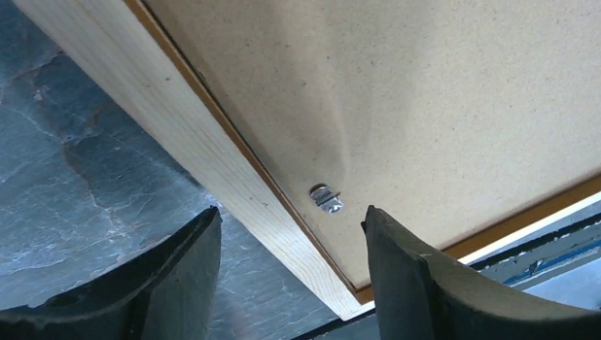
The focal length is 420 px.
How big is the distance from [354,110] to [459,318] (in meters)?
0.09

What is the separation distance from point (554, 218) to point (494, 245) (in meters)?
0.05

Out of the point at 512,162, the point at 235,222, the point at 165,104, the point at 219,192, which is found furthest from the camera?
the point at 512,162

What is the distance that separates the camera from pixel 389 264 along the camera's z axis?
4.42 inches

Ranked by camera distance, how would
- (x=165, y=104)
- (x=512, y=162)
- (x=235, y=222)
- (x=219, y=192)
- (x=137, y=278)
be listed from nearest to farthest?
(x=137, y=278), (x=165, y=104), (x=219, y=192), (x=235, y=222), (x=512, y=162)

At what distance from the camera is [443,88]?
15.1 cm

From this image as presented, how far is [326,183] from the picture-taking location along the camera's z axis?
0.567ft

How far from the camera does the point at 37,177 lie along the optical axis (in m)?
0.12

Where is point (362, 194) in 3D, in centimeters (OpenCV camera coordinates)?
(2.8, 1.1, 19.0)

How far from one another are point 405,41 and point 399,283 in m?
0.07

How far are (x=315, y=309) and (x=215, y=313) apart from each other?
0.08 m

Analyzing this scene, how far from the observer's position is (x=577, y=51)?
0.528 ft

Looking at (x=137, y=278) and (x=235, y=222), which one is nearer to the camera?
(x=137, y=278)

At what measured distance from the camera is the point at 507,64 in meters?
0.15

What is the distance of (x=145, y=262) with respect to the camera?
95 millimetres

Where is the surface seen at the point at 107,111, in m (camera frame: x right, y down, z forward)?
(-0.052, -0.016, 0.113)

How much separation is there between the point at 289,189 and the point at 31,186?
87 millimetres

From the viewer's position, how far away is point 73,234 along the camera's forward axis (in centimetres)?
14.6

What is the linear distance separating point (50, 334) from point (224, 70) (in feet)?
0.27

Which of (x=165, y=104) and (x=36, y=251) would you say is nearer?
(x=165, y=104)

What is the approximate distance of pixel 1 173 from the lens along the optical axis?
117mm

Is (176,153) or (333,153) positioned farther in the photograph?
(333,153)

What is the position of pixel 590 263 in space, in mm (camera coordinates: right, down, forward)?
(314, 101, 453)
